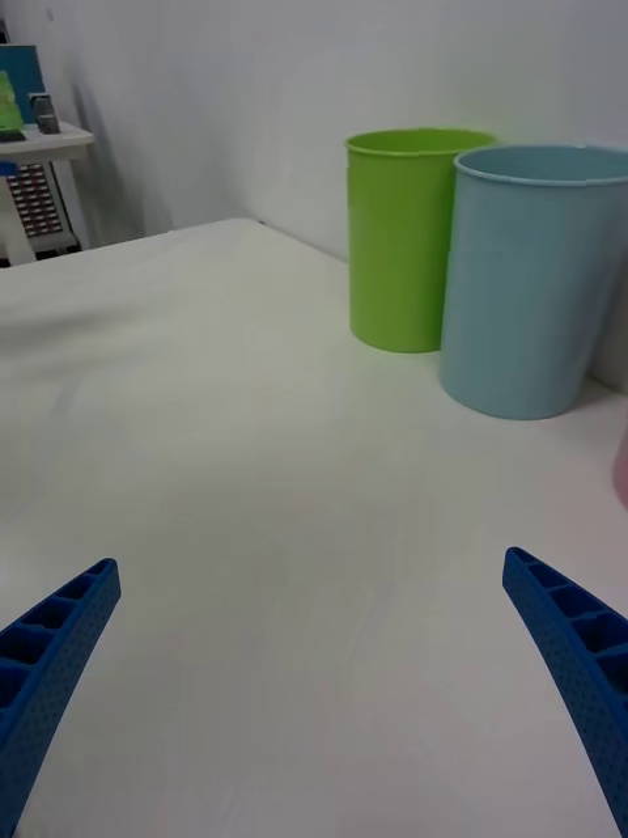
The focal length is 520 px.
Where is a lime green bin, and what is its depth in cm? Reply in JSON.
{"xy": [410, 236], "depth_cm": 53.0}
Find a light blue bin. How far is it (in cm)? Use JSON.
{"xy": [531, 280], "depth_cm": 42.3}
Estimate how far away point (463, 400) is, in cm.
52.6
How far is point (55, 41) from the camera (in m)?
1.827
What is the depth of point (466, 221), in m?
0.441
